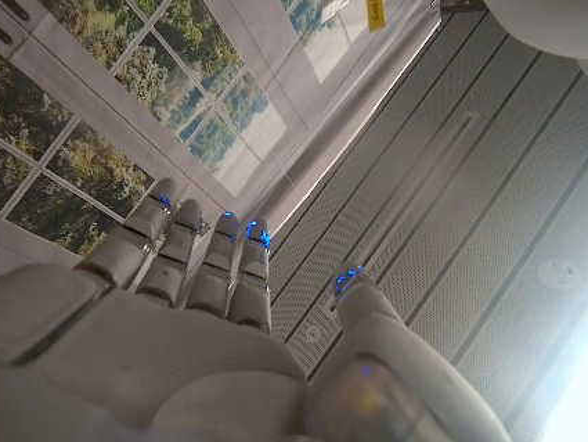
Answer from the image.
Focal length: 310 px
Give me the direct distance from pixel (x=313, y=33) to pixel (x=67, y=82). Use centimeters. Round it. Digits only. 58
Calculate the distance from pixel (x=491, y=38) to pixel (x=188, y=100). Use centimeters. Round it. Digits only. 191
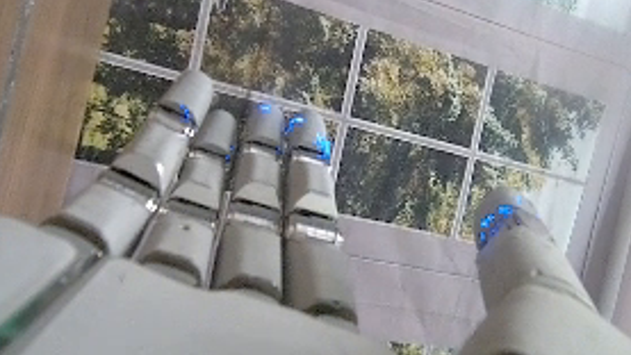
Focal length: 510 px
Give me the direct distance from pixel (x=593, y=48) to pixel (x=171, y=76). Use centimeters. Round it. Digits only. 59
Calculate the distance from pixel (x=320, y=92) to pixel (x=465, y=69). Use centimeters. Round it. Digits only. 21
